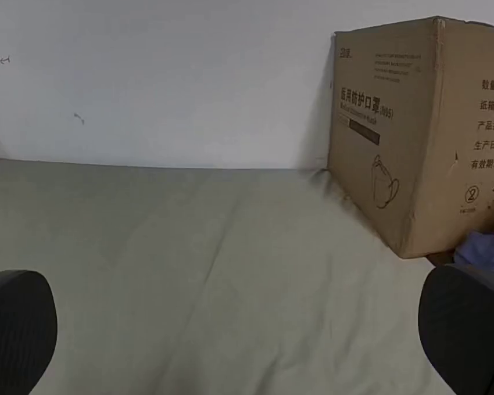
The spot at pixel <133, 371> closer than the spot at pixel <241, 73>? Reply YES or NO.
YES

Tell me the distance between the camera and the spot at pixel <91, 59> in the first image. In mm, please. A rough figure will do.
~1006 mm

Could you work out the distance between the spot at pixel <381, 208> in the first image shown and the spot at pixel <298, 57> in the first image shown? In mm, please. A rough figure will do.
~603 mm

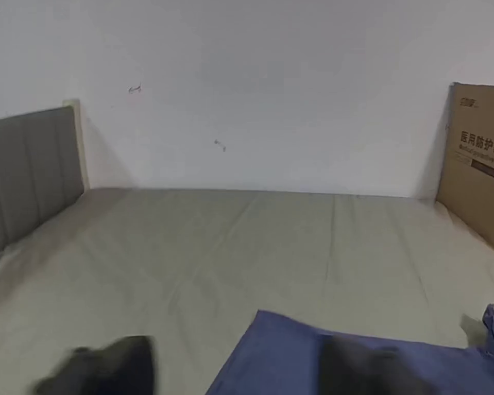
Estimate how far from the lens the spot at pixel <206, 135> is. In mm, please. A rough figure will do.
~1081 mm

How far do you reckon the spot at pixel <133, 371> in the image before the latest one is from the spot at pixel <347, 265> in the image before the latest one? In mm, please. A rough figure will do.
~441 mm

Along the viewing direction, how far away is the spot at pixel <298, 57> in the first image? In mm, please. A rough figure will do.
~1056 mm

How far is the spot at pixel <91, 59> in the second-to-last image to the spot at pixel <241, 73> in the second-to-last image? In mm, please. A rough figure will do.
~542 mm

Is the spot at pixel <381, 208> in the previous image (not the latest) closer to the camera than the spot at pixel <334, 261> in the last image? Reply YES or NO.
NO

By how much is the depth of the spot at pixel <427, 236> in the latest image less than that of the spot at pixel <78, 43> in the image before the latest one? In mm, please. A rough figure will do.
219 mm

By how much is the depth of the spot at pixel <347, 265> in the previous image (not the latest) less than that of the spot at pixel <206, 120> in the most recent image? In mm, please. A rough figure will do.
406 mm

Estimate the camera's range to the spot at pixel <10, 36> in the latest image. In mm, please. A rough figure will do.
~924 mm

